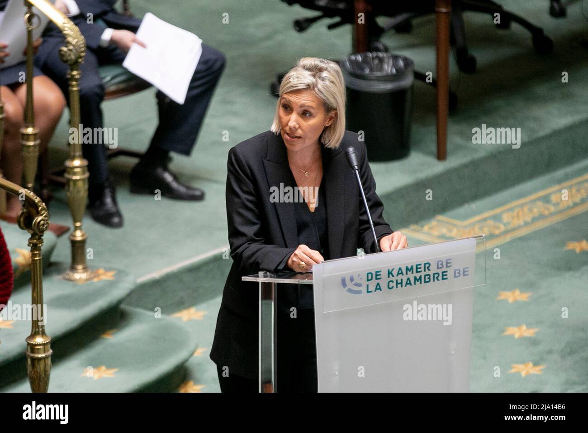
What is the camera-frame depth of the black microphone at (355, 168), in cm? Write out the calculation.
Edge pixels: (349, 146), (376, 251)
Real span across the view: about 27.3 cm
Span in the image = sqrt((376 - 349)^2 + (251 - 146)^2) = 108 px
Focal length: about 2050 px
Distance from the camera = focal length * real span / span in the image = 2050 * 27.3 / 108 = 518.2 cm
